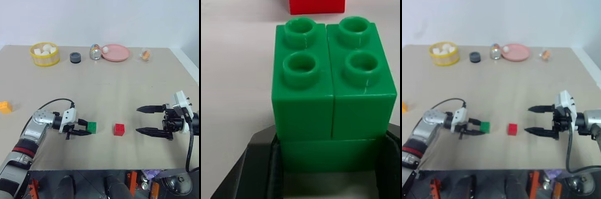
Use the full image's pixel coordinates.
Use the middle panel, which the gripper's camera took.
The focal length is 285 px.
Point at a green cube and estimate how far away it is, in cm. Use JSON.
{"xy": [328, 82], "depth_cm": 7.7}
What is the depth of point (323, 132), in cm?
8.4
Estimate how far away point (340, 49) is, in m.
0.086
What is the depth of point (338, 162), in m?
0.092
